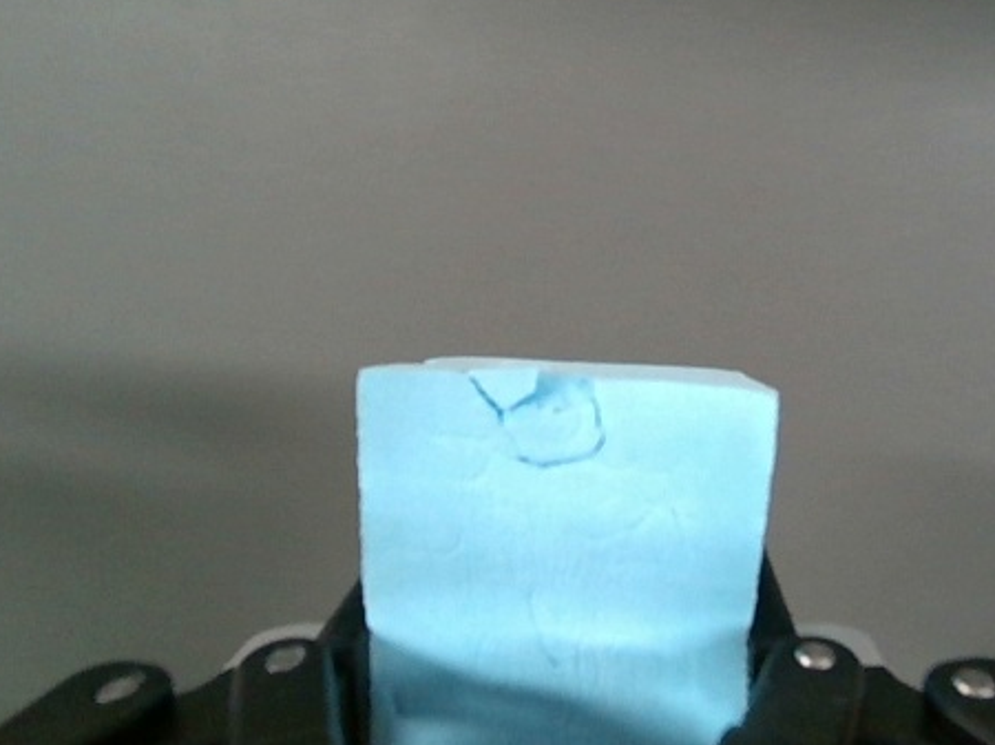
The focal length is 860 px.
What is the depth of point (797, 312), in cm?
50.0
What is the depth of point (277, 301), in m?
0.518
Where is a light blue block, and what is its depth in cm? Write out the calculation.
Location: (564, 516)
Edge pixels: (363, 570), (754, 588)
Span in the image = √((754 − 363)² + (588 − 570)²) = 391 px
Real span ≈ 5.4 cm
Depth = focal length × real span ÷ span in the image = 860 × 5.4 ÷ 391 = 11.9 cm
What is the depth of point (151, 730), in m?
0.107
